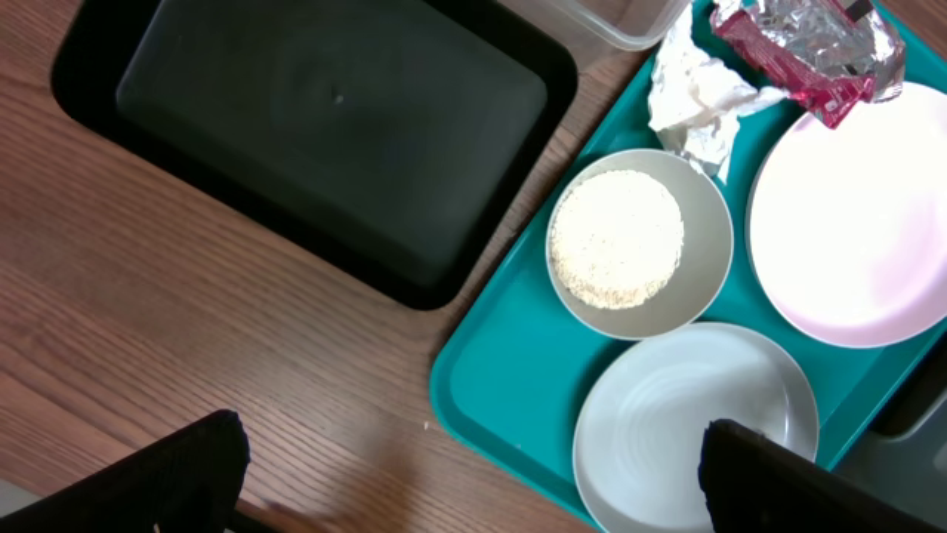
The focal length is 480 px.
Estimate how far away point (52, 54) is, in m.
0.311
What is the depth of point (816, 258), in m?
0.352
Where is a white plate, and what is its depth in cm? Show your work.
Position in the image: (708, 372)
Endpoints: (583, 499), (789, 356)
Size in the image = √((789 − 583)² + (499 − 356)²) = 251 px
Actual size ≈ 18.5 cm
Distance from the camera = focal length × actual size ÷ size in the image = 480 × 18.5 ÷ 251 = 35.4 cm
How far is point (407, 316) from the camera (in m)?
0.348
